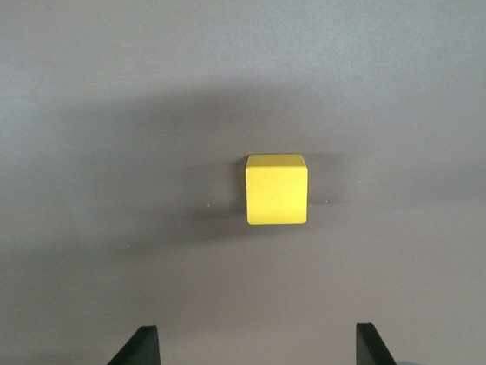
Determine whether the block is narrower than 2.5 cm. Answer: Nope.
The block is how far from the camera (cm)? Answer: Around 26.6 cm.
